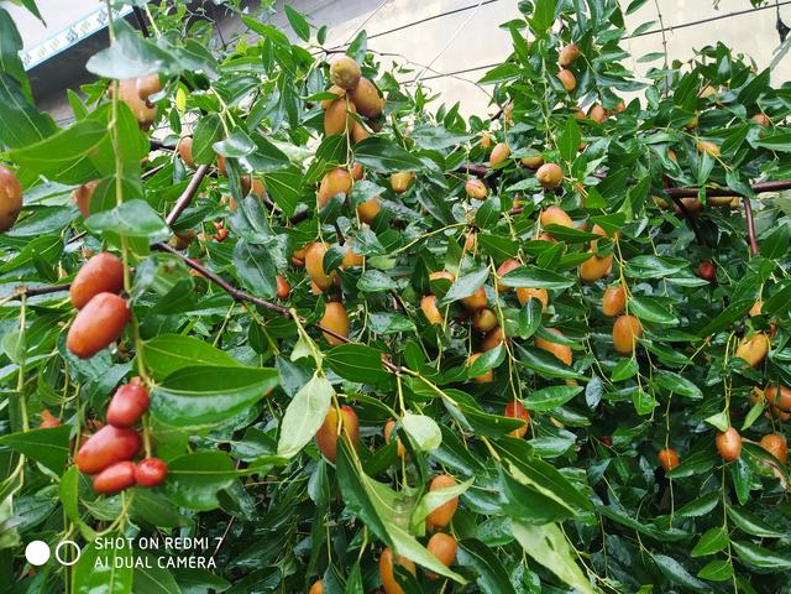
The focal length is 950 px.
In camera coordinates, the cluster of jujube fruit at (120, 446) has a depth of 432 mm.
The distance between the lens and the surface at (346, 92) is 703 mm.
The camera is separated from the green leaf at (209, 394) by 427 mm.
